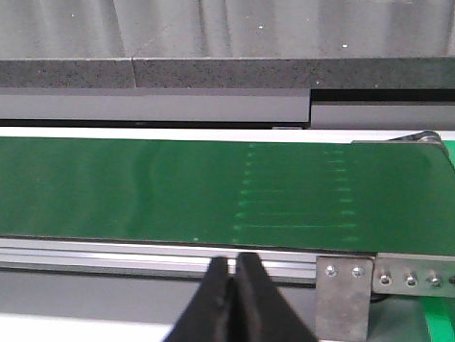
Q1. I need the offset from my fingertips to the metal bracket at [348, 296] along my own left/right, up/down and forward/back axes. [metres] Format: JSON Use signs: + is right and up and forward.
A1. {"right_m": 0.071, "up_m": -0.114, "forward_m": 0.154}

